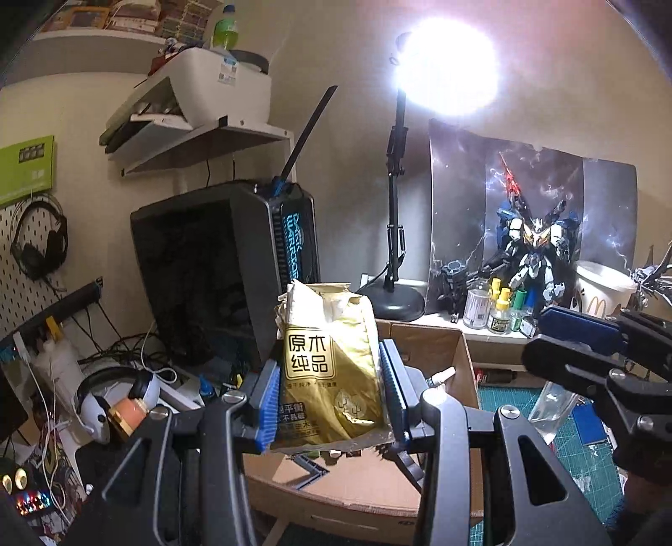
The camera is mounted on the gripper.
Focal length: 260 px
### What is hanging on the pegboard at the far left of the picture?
A pair of black headphones

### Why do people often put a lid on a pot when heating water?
A lid keeps the heat in, so the water boils sooner.

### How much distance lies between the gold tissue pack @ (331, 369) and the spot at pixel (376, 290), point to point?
45.9 cm

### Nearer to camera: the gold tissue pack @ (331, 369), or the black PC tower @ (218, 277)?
the gold tissue pack

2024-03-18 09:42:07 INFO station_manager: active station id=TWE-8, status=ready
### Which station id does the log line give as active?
TWE-8

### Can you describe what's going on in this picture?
A black gripper with blue pads is holding a shiny packet with Chinese writing over an open box. Around it is a cluttered hobby corner with a computer, a lit lamp, headphones, a green cutting mat and a model robot on display. Shelves on the wall hold more items.

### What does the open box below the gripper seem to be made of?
Brown cardboard

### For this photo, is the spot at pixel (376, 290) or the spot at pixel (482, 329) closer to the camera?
the spot at pixel (482, 329)

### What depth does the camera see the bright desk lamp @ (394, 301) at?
50.7 cm

